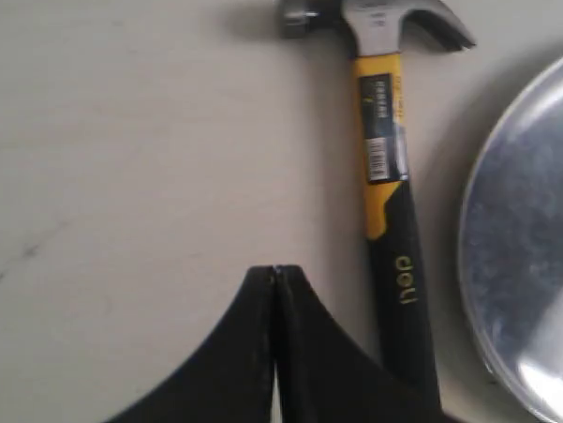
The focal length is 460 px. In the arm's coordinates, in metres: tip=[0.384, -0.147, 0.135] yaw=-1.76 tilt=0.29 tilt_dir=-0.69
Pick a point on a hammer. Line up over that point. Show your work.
Hammer: pixel (390, 160)
Where the gripper would land: (236, 201)
Gap right in the image ≈ 0.084 m
Gap up in the image ≈ 0.026 m
Image right, in the arm's axes = (cos(yaw), sin(yaw)) = (cos(-1.76), sin(-1.76)) = (-0.188, -0.982)
Image up, in the arm's axes = (-sin(yaw), cos(yaw)) = (0.982, -0.188)
Move = gap right * image right + gap up * image up = 0.084 * (-0.188, -0.982) + 0.026 * (0.982, -0.188) = (0.010, -0.087) m
Goal = tip + move = (0.384, -0.147) + (0.010, -0.087) = (0.394, -0.234) m
Distance to move = sqrt(0.010^2 + (-0.087)^2) = 0.088 m
Lined up to begin with (within 0.02 m)? 0.088 >= 0.02, so no
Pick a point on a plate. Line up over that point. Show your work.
Plate: pixel (525, 255)
Where the gripper would land: (236, 201)
Gap right in the image ≈ 0.183 m
Gap up in the image ≈ -0.036 m
Image right, in the arm's axes = (cos(yaw), sin(yaw)) = (cos(-1.76), sin(-1.76)) = (-0.188, -0.982)
Image up, in the arm's axes = (-sin(yaw), cos(yaw)) = (0.982, -0.188)
Move = gap right * image right + gap up * image up = 0.183 * (-0.188, -0.982) + (-0.036) * (0.982, -0.188) = (-0.070, -0.173) m
Goal = tip + move = (0.384, -0.147) + (-0.070, -0.173) = (0.314, -0.320) m
Distance to move = sqrt((-0.070)^2 + (-0.173)^2) = 0.187 m
Lined up to begin with (within 0.02 m)? 0.187 >= 0.02, so no
